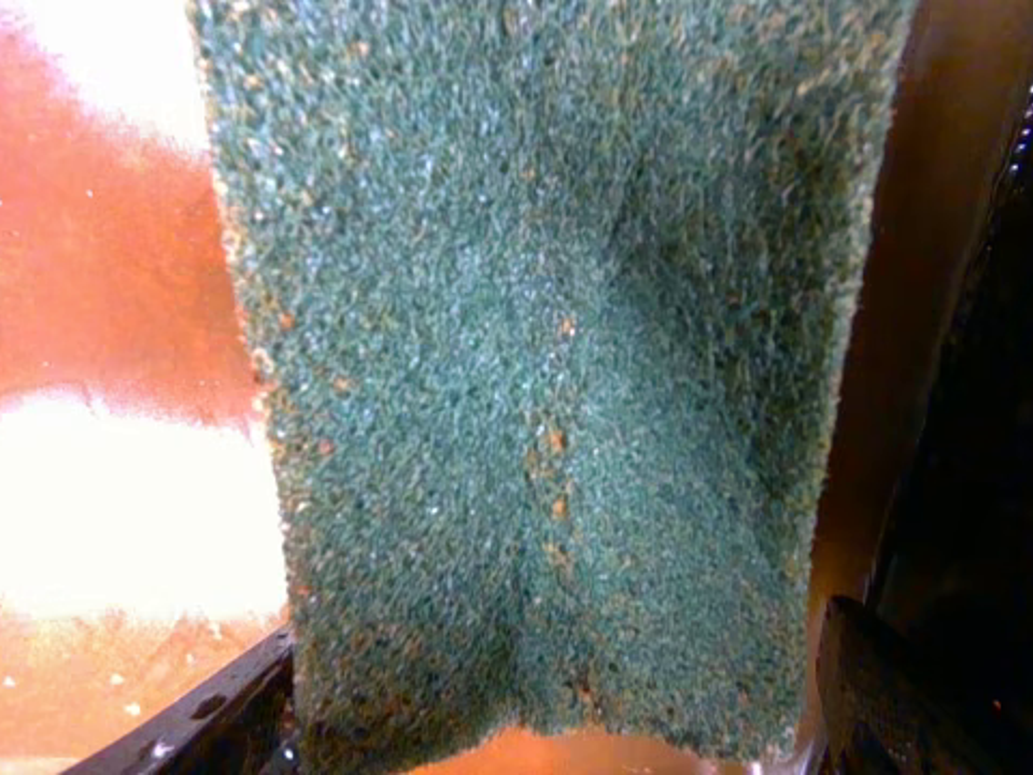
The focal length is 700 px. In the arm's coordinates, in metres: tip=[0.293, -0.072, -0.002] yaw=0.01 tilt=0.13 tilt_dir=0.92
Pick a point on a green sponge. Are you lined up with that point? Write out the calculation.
Green sponge: pixel (547, 184)
Going straight down, the gripper lands at: (583, 636)
Offset right in the picture: about -0.004 m
Offset up in the picture: about 0.060 m
Picture right, in the arm's axes = (cos(yaw), sin(yaw)) = (cos(0.01), sin(0.01)) = (1.000, 0.010)
Picture up, in the arm's axes = (-sin(yaw), cos(yaw)) = (-0.010, 1.000)
Move = offset right * picture right + offset up * picture up = -0.004 * (1.000, 0.010) + 0.060 * (-0.010, 1.000) = (-0.005, 0.060) m
Target = tip + move = (0.293, -0.072) + (-0.005, 0.060) = (0.288, -0.012) m
Distance to move = sqrt((-0.005)^2 + 0.060^2) = 0.060 m
Lined up (within 0.02 m)? 0.060 >= 0.02, so no
